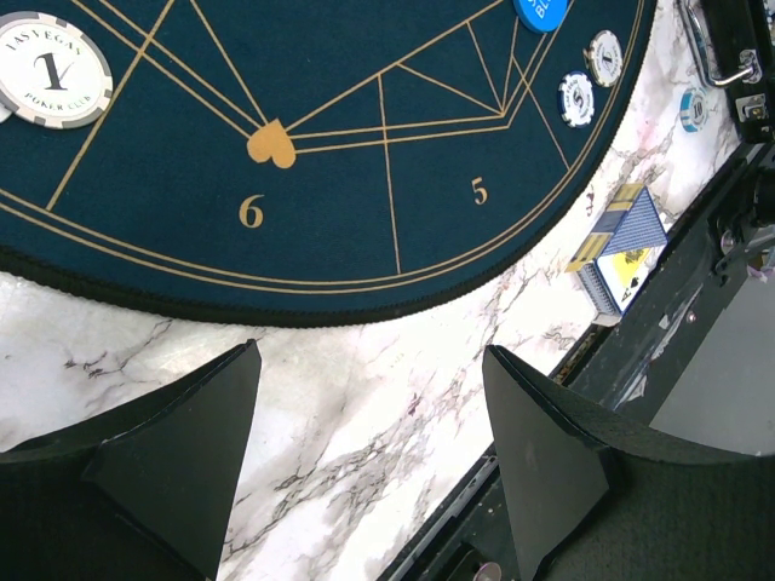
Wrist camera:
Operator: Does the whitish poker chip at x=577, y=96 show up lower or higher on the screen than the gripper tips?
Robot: higher
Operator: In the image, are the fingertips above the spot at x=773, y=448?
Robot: yes
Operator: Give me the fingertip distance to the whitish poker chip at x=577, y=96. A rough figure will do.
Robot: 29 centimetres
